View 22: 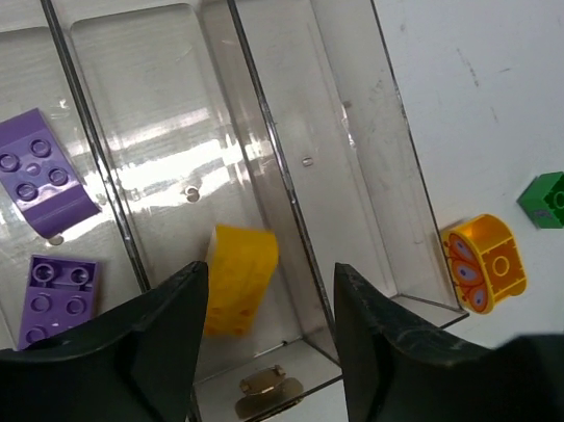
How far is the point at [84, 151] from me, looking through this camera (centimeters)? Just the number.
23.0
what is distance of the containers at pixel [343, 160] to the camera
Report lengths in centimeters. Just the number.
28.0
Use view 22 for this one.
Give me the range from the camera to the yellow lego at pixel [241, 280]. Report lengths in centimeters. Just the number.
19.8
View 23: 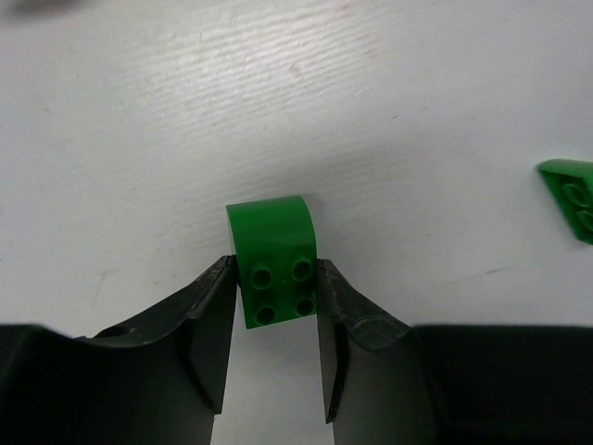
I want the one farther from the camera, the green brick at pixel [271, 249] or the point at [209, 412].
green brick at pixel [271, 249]
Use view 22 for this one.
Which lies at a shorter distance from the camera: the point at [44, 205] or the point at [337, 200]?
point at [44, 205]
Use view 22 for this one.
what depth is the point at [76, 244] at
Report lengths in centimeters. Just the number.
22.7
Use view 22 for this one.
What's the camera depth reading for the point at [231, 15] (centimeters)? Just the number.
19.9
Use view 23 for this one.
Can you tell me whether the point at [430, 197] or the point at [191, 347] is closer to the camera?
point at [191, 347]
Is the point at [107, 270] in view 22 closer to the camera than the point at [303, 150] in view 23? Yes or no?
no
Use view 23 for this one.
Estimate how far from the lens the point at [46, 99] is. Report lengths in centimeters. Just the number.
16.7
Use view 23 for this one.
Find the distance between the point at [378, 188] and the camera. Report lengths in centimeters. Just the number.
18.0
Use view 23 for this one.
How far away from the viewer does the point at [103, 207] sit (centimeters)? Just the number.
18.1
